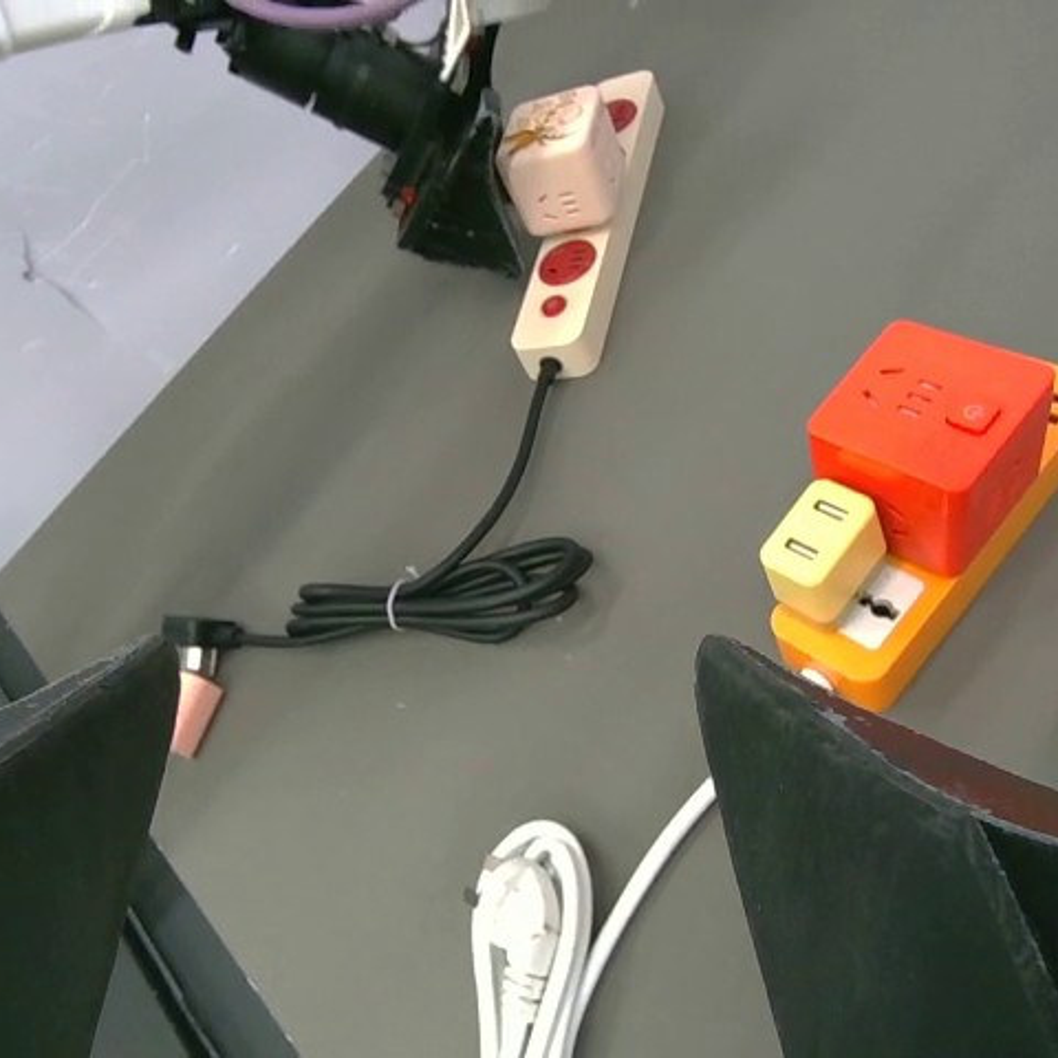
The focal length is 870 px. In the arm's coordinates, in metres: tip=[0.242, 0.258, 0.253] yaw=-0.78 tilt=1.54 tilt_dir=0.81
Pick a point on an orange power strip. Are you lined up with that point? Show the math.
Orange power strip: at (882, 640)
Going straight down, the gripper lands at: (723, 945)
Gap right in the image ≈ 0.084 m
Gap up in the image ≈ 0.090 m
Image right, in the arm's axes = (cos(yaw), sin(yaw)) = (cos(-0.78), sin(-0.78)) = (0.711, -0.703)
Image up, in the arm's axes = (-sin(yaw), cos(yaw)) = (0.703, 0.711)
Move = gap right * image right + gap up * image up = 0.084 * (0.711, -0.703) + 0.090 * (0.703, 0.711) = (0.123, 0.005) m
New position = tip + move = (0.242, 0.258) + (0.123, 0.005) = (0.365, 0.263) m
Length of the move = sqrt(0.123^2 + 0.005^2) = 0.123 m
Lined up (within 0.02 m)? 0.123 >= 0.02, so no
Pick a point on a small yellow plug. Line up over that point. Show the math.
Small yellow plug: at (823, 552)
Going straight down, the gripper lands at: (723, 945)
Gap right in the image ≈ 0.071 m
Gap up in the image ≈ 0.105 m
Image right, in the arm's axes = (cos(yaw), sin(yaw)) = (cos(-0.78), sin(-0.78)) = (0.711, -0.703)
Image up, in the arm's axes = (-sin(yaw), cos(yaw)) = (0.703, 0.711)
Move = gap right * image right + gap up * image up = 0.071 * (0.711, -0.703) + 0.105 * (0.703, 0.711) = (0.124, 0.025) m
New position = tip + move = (0.242, 0.258) + (0.124, 0.025) = (0.366, 0.283) m
Length of the move = sqrt(0.124^2 + 0.025^2) = 0.126 m
Lined up already (within 0.02 m)? 0.126 >= 0.02, so no
